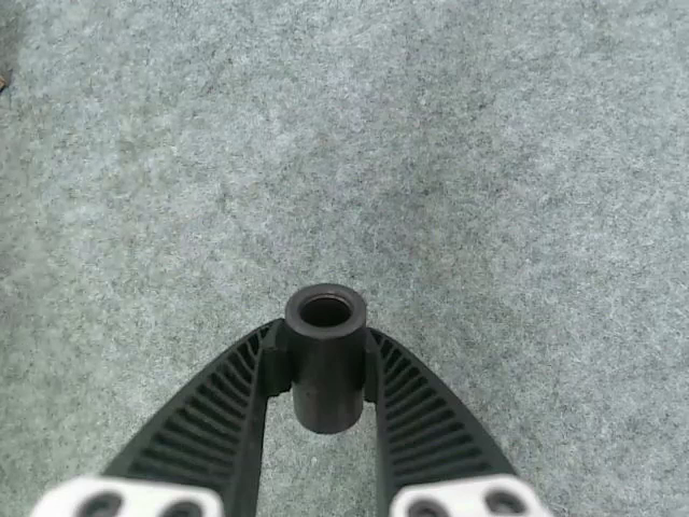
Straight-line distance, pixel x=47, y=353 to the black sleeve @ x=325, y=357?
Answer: ~0.203 meters
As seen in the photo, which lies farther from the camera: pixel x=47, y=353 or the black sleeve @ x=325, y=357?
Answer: Pixel x=47, y=353
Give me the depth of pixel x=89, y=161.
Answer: ~0.275 meters
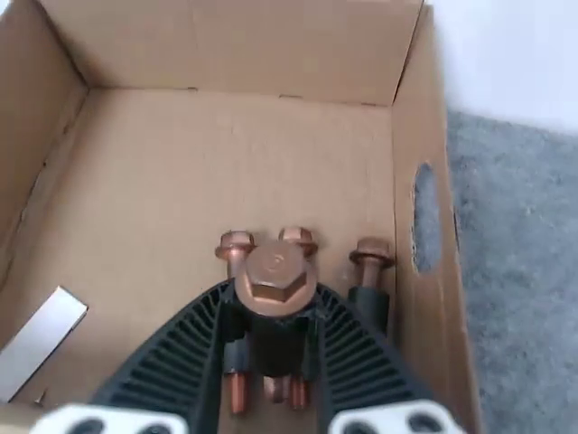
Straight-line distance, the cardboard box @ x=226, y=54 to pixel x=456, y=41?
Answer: ~0.125 meters
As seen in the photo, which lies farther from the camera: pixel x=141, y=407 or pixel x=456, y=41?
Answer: Pixel x=456, y=41
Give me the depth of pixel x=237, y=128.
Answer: ~0.241 meters
